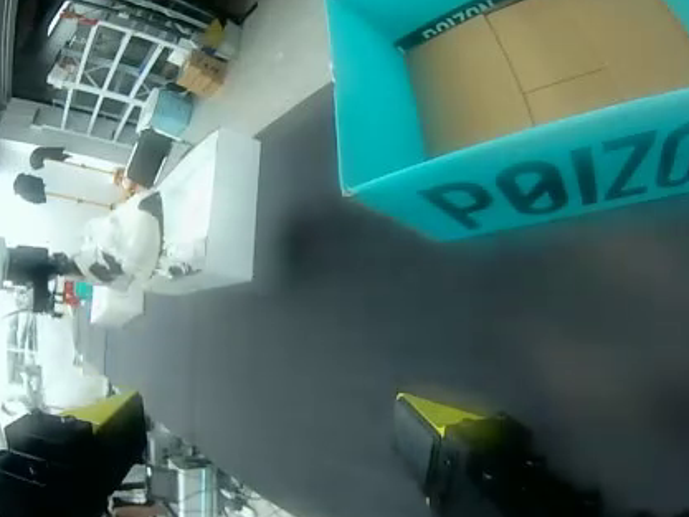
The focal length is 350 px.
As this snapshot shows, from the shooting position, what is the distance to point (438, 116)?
387 mm

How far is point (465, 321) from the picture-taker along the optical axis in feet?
1.11

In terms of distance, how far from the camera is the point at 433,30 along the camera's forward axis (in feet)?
1.28

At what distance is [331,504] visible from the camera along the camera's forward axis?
15.35 inches

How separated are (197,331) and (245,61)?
108.60 inches

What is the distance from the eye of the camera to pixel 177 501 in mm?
1552

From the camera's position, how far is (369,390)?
39.9cm

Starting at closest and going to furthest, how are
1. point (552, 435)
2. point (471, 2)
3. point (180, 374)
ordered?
point (552, 435), point (471, 2), point (180, 374)

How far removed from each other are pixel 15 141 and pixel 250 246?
5030 mm

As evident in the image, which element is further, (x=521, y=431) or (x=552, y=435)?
(x=521, y=431)

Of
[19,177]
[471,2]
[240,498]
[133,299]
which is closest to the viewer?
[471,2]

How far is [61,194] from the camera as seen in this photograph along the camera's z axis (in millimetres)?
3379

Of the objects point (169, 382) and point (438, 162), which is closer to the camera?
point (438, 162)

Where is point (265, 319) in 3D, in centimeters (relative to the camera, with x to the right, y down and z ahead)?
(-13.1, 10.2, 56.4)

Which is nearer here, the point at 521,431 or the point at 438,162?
the point at 438,162

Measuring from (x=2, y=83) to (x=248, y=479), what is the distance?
5351 millimetres

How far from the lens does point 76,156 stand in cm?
352.0

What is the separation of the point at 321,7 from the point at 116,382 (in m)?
2.63

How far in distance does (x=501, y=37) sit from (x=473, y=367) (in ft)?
1.23

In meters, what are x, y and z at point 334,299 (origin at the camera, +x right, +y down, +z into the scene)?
(-0.013, 0.055, 0.468)

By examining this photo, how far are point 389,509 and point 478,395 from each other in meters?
0.18

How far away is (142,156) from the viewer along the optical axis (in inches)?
59.68

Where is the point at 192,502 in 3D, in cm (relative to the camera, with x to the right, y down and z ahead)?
(-83.9, 148.8, 157.6)
